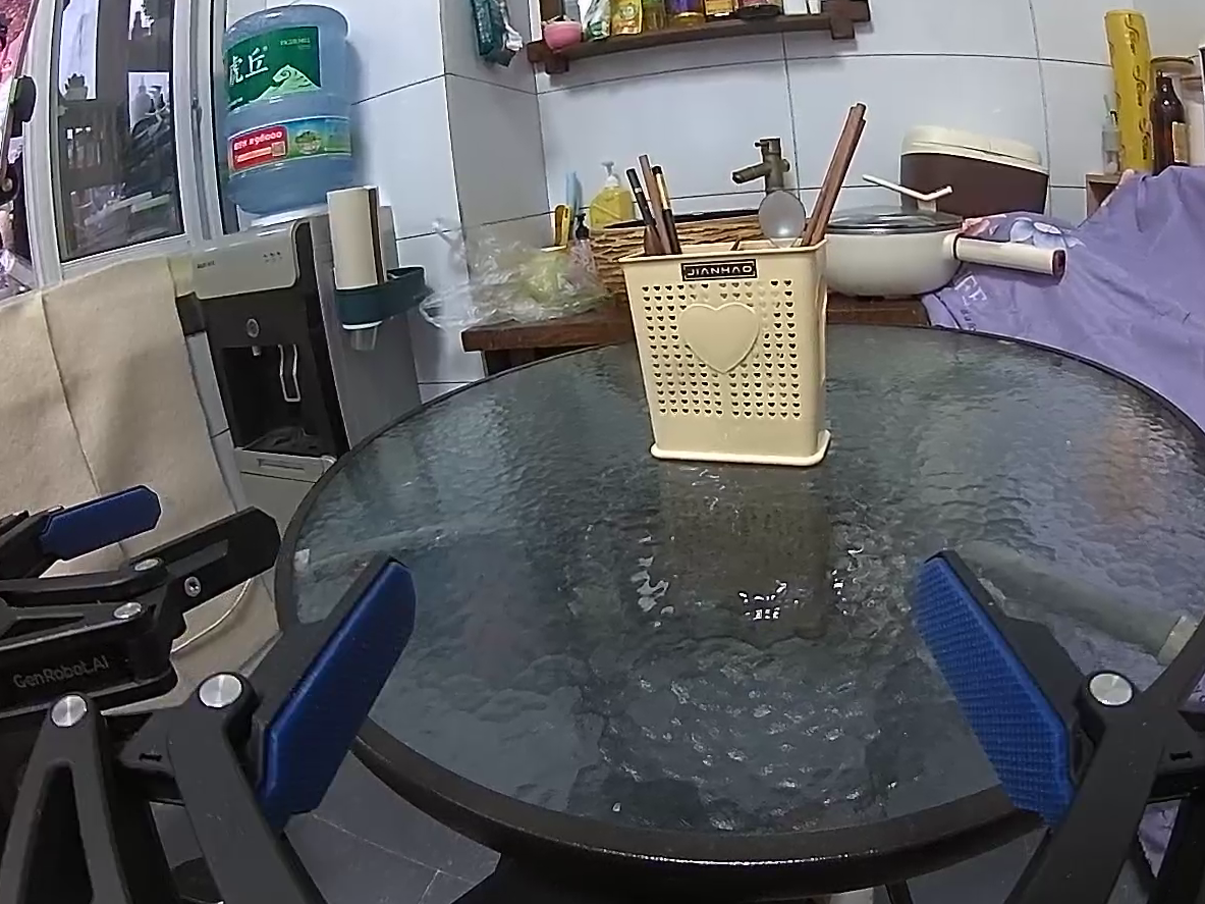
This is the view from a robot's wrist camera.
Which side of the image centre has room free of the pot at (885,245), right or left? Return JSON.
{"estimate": "left"}
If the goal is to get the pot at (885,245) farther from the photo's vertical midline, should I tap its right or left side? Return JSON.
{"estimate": "left"}
